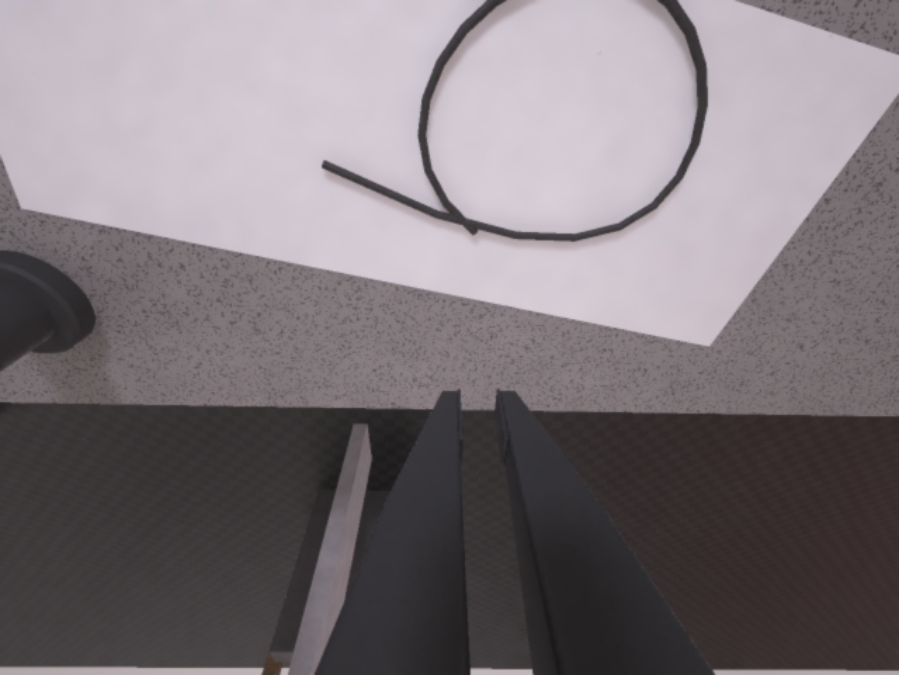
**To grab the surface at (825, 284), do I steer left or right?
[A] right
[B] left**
[A]

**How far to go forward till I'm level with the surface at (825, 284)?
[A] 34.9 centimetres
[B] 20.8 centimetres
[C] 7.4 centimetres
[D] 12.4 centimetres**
[B]

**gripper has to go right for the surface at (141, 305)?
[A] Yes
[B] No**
[B]

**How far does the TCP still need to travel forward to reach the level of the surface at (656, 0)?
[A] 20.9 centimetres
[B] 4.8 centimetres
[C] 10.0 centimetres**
[A]

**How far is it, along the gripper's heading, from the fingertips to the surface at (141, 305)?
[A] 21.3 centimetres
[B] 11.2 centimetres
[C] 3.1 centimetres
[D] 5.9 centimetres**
[A]

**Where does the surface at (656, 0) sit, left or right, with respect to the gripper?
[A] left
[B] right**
[B]

